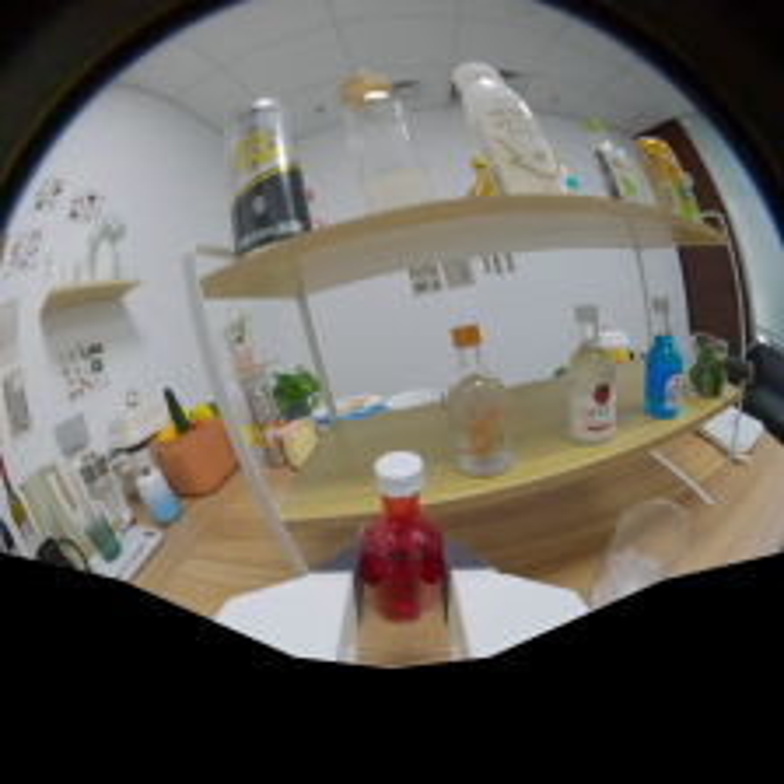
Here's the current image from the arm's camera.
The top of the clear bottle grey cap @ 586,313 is 256mm above the work surface.
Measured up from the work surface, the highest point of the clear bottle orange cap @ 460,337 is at 254mm.
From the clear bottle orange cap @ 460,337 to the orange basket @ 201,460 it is 621mm.
